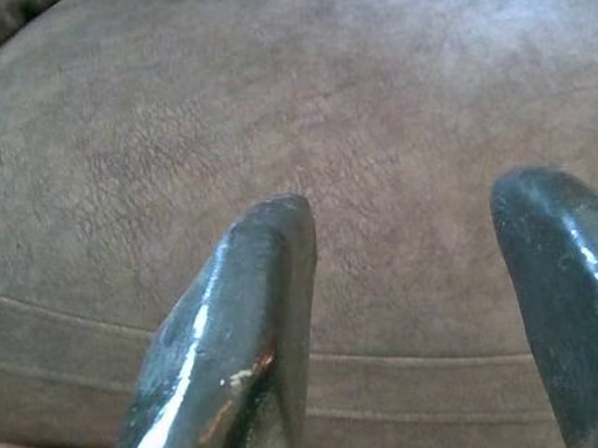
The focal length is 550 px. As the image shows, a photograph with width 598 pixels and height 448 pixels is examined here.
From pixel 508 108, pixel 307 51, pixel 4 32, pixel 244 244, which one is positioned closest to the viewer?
pixel 244 244

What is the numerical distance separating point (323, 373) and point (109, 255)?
0.116m

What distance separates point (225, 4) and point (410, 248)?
0.204m

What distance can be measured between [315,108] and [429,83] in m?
0.063

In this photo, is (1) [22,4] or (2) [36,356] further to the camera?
(1) [22,4]

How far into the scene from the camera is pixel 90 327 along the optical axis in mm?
272

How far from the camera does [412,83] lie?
288mm

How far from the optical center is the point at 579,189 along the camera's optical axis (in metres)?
0.075

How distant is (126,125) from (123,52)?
6.1 cm

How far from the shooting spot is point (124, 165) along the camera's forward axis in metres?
0.280

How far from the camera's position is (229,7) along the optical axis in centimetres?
34.8

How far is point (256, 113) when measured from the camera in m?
0.286

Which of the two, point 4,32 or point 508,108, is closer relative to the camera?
point 508,108

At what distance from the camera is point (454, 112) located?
10.83 inches

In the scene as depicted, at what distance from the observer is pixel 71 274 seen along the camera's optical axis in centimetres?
26.9

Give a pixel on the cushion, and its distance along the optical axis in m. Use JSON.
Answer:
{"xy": [367, 110], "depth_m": 0.280}

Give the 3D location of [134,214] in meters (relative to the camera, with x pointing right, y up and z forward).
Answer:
(-0.078, 0.005, 0.270)

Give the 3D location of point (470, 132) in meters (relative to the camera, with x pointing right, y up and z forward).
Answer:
(0.086, 0.046, 0.268)
